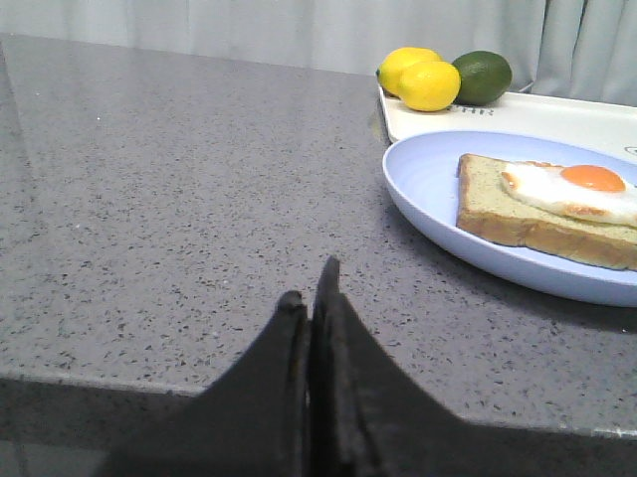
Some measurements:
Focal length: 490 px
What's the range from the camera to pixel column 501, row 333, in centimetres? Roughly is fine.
23 centimetres.
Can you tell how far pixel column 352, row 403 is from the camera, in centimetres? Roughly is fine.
7 centimetres.
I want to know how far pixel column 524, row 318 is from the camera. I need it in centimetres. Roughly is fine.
25 centimetres.
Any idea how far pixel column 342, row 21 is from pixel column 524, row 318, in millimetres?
591 millimetres.
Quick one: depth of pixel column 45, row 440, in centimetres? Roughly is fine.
19 centimetres.
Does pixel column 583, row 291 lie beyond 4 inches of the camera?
Yes.
